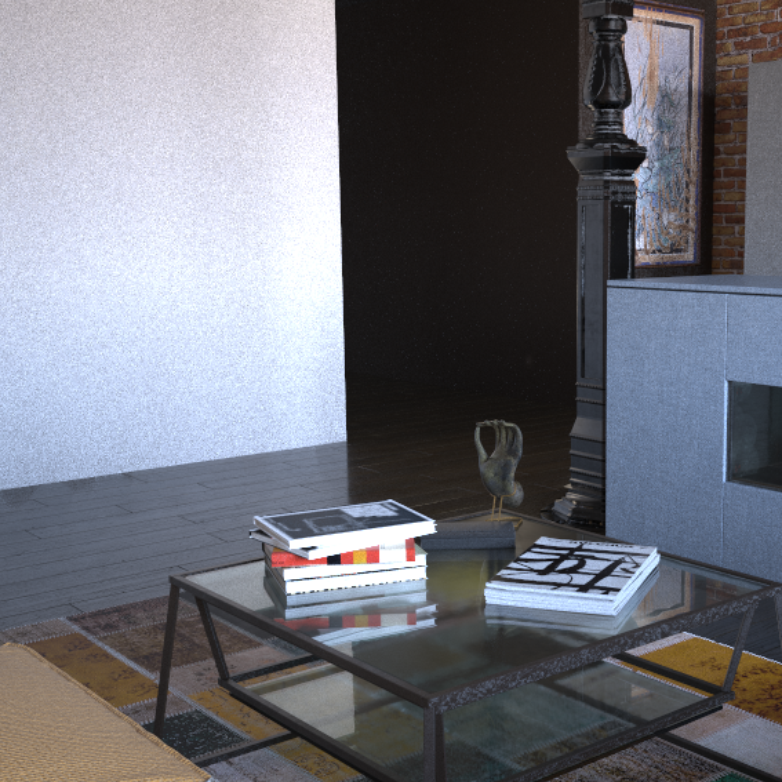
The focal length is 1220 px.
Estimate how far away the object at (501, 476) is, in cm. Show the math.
Opposite edges: (497, 419), (497, 520)
Real size ≈ 20.6 cm
Apparent size = 520 − 419 = 101 px
Depth = focal length × real size ÷ apparent size = 1220 × 20.6 ÷ 101 = 248.8 cm
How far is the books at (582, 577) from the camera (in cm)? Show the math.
Opposite edges: (485, 600), (659, 555)
Real size ≈ 30.9 cm
Apparent size = √((659 − 485)² + (600 − 555)²) = 180 px
Depth = focal length × real size ÷ apparent size = 1220 × 30.9 ÷ 180 = 209.4 cm
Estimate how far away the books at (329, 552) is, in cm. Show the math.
Opposite edges: (249, 532), (413, 543)
Real size ≈ 29.2 cm
Apparent size = √((413 − 249)² + (543 − 532)²) = 164 px
Depth = focal length × real size ÷ apparent size = 1220 × 29.2 ÷ 164 = 217.2 cm
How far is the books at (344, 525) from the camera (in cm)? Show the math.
Opposite edges: (270, 536), (429, 517)
Real size ≈ 28.4 cm
Apparent size = √((429 − 270)² + (536 − 517)²) = 160 px
Depth = focal length × real size ÷ apparent size = 1220 × 28.4 ÷ 160 = 216.6 cm
